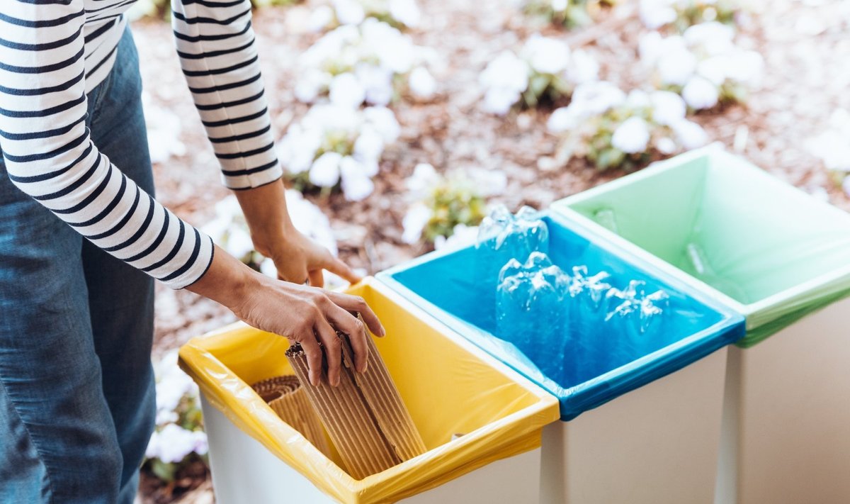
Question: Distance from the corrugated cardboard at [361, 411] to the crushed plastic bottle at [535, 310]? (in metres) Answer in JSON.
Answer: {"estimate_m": 0.29}

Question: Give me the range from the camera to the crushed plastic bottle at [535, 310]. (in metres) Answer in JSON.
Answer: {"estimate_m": 1.68}

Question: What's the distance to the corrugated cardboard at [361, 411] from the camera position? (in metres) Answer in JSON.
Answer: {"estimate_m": 1.49}

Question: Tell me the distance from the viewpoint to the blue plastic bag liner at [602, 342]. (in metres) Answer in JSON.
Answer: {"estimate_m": 1.71}

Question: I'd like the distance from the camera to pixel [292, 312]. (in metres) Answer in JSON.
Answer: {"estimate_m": 1.38}

